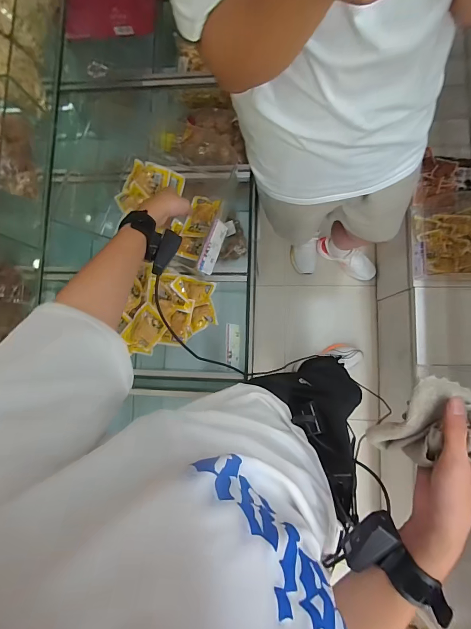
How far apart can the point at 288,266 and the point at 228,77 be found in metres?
1.033

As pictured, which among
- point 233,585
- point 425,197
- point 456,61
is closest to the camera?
point 233,585

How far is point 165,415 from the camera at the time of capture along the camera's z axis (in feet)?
1.252

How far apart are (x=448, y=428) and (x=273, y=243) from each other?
3.772 ft

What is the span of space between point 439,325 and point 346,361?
1.312 feet

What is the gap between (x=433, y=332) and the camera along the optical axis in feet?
3.514

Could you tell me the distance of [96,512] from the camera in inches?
6.33

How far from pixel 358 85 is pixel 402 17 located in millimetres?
82

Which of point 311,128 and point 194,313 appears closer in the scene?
point 311,128

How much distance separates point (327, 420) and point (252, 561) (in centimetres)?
38.4

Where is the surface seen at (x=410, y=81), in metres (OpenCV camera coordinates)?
(0.263, -0.349, 0.486)

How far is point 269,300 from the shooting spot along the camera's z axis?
1.471 m

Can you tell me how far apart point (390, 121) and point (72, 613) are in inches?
27.24

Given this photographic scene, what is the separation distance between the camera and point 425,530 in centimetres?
33.8

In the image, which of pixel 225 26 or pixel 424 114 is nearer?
pixel 225 26

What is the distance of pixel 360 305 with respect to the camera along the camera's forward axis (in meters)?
1.424

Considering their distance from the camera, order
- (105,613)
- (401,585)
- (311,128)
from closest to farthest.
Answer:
1. (105,613)
2. (401,585)
3. (311,128)

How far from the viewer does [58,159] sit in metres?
0.889

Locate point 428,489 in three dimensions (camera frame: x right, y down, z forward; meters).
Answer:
(0.206, 0.186, 0.345)

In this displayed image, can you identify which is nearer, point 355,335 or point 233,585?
point 233,585

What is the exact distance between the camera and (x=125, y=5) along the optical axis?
72.9 cm

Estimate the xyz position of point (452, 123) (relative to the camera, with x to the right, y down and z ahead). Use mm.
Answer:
(779, -686, 1162)

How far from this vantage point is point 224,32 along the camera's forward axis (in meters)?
0.389
